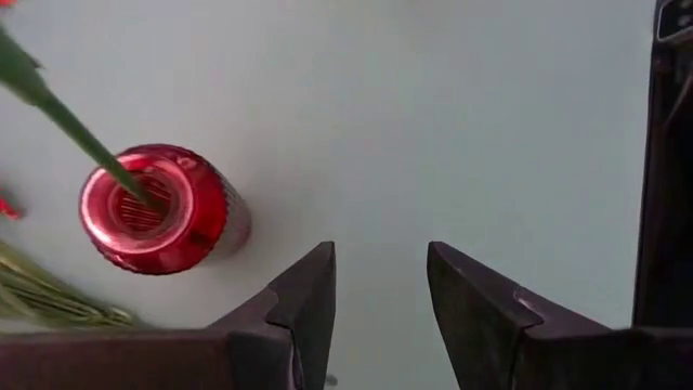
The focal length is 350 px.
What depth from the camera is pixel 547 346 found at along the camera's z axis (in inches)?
2.03

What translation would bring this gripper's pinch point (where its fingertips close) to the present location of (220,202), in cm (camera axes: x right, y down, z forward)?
(-6.1, -1.8, 2.8)

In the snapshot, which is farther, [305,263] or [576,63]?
[576,63]

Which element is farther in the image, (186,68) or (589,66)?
(589,66)

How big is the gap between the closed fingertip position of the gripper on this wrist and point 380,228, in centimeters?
16.4

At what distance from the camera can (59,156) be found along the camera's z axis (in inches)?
8.97

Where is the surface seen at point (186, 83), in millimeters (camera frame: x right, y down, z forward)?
(-118, -82, 251)

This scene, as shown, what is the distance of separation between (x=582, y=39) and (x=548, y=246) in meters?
0.205

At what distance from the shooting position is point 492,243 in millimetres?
293

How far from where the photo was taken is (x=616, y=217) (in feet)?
1.062

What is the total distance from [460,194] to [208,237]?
0.710 feet

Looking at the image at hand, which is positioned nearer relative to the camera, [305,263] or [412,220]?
[305,263]

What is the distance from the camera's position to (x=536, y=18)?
1.073 ft

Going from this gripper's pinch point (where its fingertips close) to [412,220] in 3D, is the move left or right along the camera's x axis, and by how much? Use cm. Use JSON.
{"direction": "right", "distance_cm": 3.9}

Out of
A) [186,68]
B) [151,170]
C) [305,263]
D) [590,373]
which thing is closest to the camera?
[590,373]

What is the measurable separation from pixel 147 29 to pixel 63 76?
6.3cm

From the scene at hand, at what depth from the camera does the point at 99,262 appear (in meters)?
0.227

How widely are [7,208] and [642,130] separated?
51.8cm

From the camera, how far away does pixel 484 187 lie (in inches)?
11.69

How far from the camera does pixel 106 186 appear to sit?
0.122 m

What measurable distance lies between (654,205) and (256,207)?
369mm

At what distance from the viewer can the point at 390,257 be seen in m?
0.273

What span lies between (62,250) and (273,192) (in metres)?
0.139

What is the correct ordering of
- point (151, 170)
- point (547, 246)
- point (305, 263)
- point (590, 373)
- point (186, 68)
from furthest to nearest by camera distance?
point (547, 246) → point (186, 68) → point (151, 170) → point (305, 263) → point (590, 373)

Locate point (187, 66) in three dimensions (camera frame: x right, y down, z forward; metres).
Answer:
(-0.118, -0.095, 0.252)

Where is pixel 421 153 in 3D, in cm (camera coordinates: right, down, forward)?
(5.8, -3.7, 28.7)

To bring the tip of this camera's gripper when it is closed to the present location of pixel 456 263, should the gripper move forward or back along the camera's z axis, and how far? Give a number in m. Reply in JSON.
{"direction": "back", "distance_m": 0.021}
